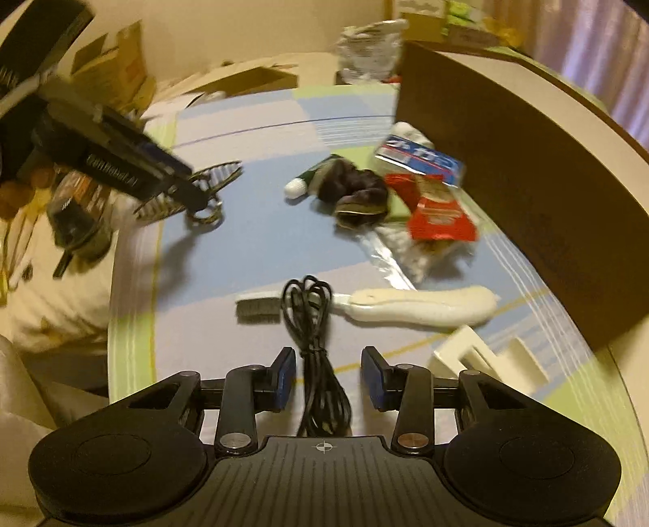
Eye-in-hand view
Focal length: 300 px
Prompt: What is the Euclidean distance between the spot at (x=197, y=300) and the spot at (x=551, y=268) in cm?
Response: 27.3 centimetres

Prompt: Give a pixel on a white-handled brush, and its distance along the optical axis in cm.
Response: (x=377, y=306), 17.5 centimetres

